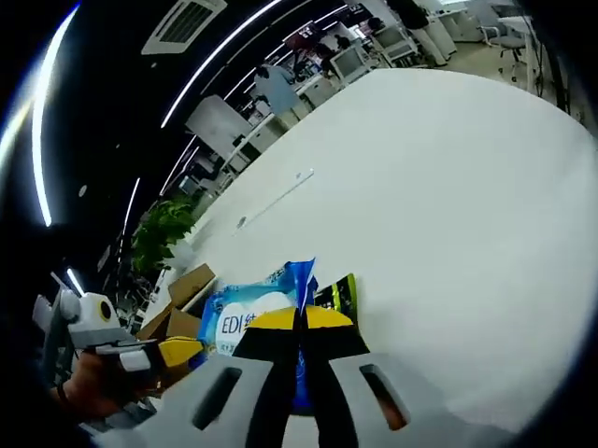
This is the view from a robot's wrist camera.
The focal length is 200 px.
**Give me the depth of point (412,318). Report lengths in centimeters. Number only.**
12.9

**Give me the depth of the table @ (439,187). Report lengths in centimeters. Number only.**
18.0

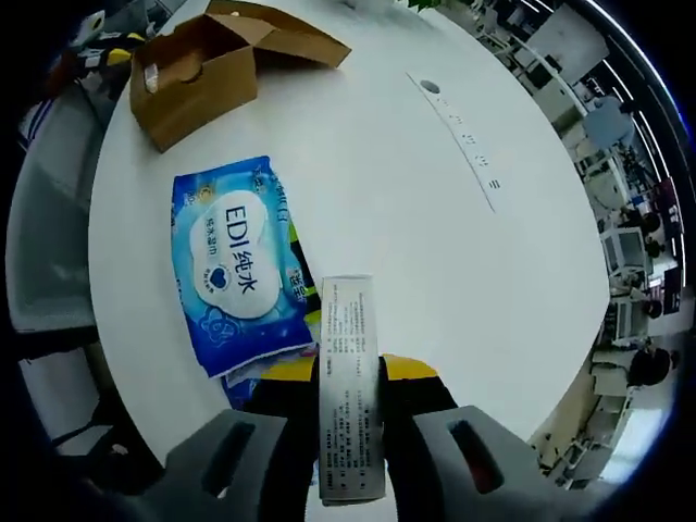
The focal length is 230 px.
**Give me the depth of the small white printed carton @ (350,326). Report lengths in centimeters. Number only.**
9.1

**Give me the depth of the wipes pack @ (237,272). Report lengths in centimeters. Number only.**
16.8

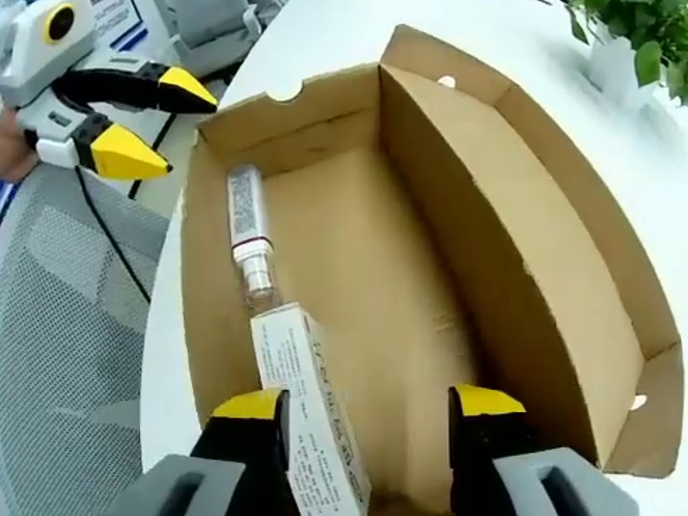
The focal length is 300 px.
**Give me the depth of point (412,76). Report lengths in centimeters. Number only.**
20.3

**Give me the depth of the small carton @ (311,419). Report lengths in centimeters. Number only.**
11.7

